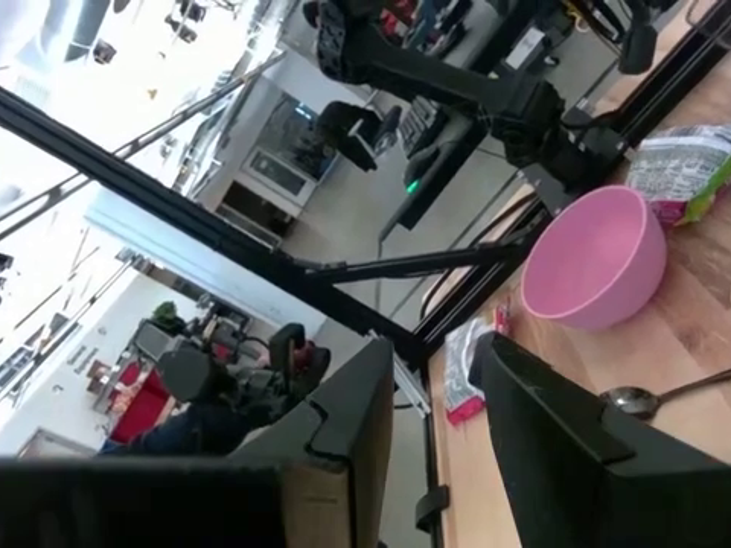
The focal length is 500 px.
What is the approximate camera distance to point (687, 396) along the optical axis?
367 millimetres

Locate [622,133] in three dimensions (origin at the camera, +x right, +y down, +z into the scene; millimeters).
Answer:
(333, -183, 620)

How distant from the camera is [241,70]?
4.570 metres

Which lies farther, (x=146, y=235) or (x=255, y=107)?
(x=255, y=107)

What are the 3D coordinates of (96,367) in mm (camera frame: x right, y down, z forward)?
(-2240, 784, 4249)

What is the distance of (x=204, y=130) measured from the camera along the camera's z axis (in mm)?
4588

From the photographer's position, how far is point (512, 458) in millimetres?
85

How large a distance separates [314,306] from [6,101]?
1.480ft

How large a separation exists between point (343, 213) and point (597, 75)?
2813mm

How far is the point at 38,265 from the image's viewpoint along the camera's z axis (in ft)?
13.130

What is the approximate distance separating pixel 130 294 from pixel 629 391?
4798 millimetres

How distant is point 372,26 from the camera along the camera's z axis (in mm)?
641

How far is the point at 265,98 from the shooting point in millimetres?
4746

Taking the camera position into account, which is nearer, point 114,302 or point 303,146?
point 114,302

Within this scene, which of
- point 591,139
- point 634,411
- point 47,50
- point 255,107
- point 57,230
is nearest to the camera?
point 634,411

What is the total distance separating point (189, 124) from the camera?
4460mm

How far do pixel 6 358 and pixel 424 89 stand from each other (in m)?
4.483

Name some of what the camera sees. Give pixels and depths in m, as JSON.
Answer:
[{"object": "pink bowl", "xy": [600, 259], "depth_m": 0.506}]
